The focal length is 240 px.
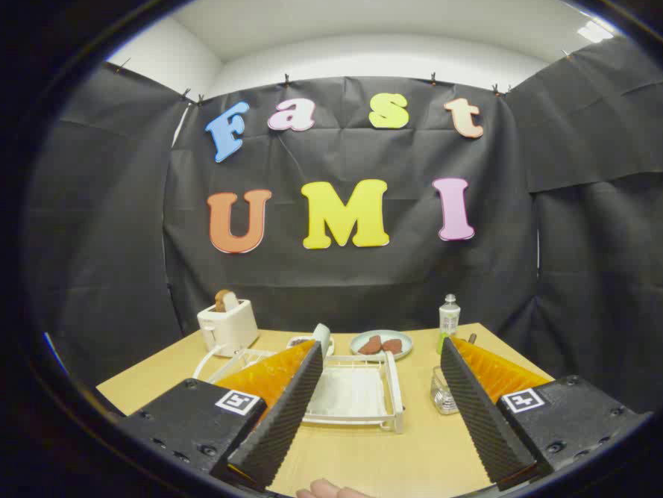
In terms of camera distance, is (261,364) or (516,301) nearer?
(261,364)

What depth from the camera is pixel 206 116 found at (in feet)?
3.118

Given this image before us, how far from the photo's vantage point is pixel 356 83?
93.7cm

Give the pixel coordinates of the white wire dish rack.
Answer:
(354, 397)

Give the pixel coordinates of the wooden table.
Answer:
(376, 458)

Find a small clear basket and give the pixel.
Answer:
[443, 397]

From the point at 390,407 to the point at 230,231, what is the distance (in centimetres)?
94.9

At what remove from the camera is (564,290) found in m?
0.621

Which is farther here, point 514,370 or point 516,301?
point 516,301

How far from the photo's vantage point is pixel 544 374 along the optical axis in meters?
0.334

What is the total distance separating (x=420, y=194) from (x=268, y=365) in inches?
37.96

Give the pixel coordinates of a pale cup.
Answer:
(321,337)

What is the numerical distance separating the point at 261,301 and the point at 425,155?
3.345 feet

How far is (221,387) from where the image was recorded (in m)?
0.076

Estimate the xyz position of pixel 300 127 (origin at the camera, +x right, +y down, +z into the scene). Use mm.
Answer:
(-170, -628, 963)

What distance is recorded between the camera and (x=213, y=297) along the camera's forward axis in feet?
3.258

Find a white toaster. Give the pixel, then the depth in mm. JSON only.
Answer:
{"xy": [227, 325], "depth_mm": 631}

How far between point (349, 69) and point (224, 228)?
3.691ft

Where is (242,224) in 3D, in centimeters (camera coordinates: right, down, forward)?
(-39.4, -12.0, 99.9)

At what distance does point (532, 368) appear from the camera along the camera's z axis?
0.375m

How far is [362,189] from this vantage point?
95.7 centimetres

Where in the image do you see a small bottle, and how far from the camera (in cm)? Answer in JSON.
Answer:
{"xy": [449, 316], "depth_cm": 56.7}
